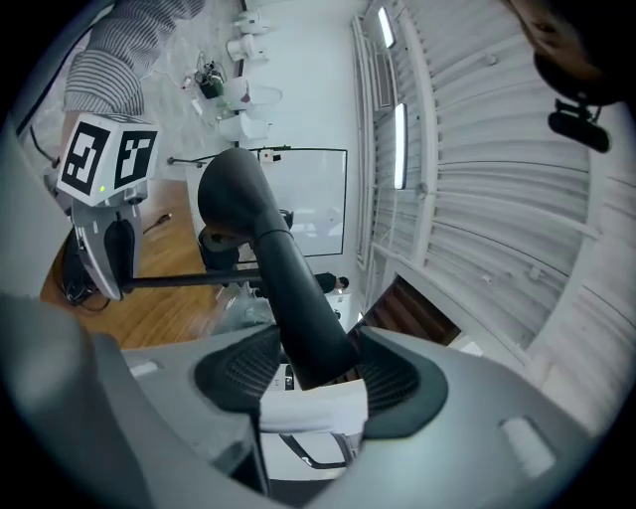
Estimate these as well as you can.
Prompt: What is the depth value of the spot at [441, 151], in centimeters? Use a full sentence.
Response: The distance between the lens and the spot at [441, 151] is 133.4 centimeters.

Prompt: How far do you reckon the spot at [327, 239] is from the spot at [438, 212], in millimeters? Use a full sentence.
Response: The real-world distance between the spot at [327, 239] and the spot at [438, 212] is approximately 1494 millimeters.

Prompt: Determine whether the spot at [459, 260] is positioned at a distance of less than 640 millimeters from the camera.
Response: no

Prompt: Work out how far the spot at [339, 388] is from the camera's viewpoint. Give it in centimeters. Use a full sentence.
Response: The depth of the spot at [339, 388] is 79.6 centimeters.

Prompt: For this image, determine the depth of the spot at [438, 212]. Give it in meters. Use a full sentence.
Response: Looking through the camera, the spot at [438, 212] is about 1.602 meters away.

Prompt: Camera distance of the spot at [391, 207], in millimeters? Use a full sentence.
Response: The camera sees the spot at [391, 207] at a depth of 2660 millimeters.

